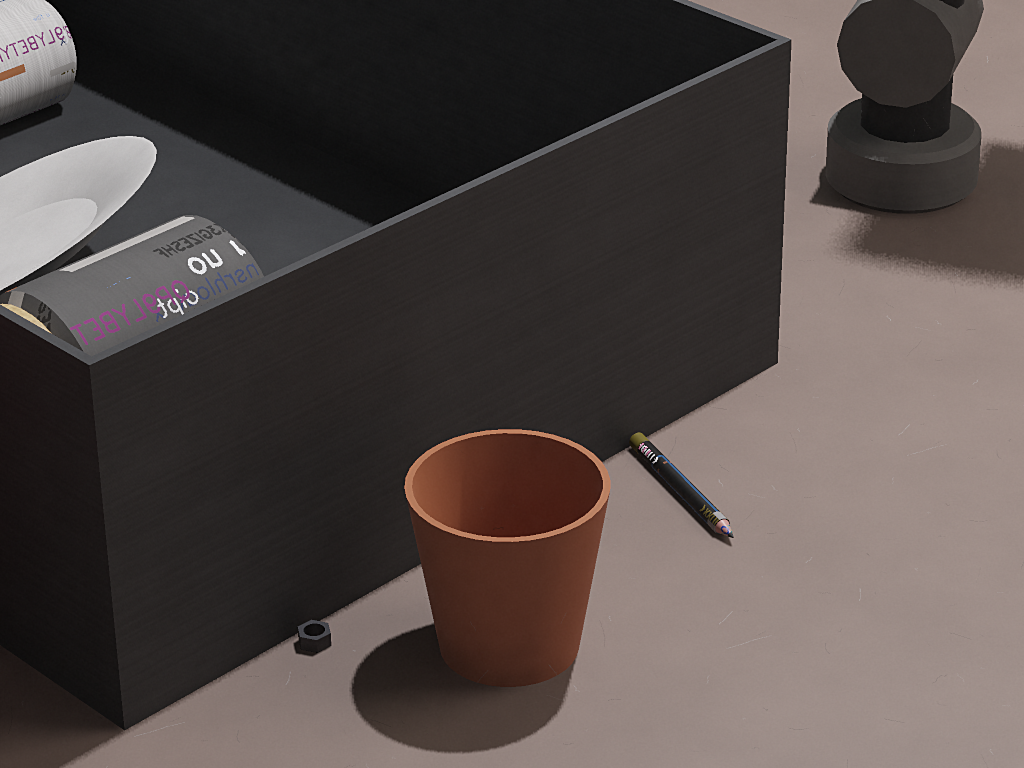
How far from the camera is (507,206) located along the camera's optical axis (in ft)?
4.064

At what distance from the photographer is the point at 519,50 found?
147.0 centimetres

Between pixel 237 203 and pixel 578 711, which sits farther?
pixel 237 203

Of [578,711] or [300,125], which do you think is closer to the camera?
[578,711]

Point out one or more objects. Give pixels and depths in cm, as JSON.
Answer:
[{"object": "nut", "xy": [314, 636], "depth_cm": 122.8}, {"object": "pen", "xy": [681, 485], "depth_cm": 132.3}]

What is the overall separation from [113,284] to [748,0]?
60.3 centimetres

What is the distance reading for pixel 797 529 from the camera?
4.282 ft

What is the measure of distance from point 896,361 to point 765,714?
0.947 ft

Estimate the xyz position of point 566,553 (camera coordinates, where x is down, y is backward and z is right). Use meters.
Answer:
(0.067, -1.171, 0.022)

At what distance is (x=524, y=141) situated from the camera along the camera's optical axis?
1.494 m

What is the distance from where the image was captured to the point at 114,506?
1136 millimetres

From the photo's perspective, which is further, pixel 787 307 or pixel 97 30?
pixel 97 30

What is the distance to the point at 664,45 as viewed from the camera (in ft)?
4.574

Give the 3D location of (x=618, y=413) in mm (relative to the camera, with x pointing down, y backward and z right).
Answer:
(13, -1349, 48)

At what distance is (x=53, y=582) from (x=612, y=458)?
291 millimetres

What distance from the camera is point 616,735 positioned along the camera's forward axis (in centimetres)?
118.1

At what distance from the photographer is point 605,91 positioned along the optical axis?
4.711ft

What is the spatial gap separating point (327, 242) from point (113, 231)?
11.3 cm
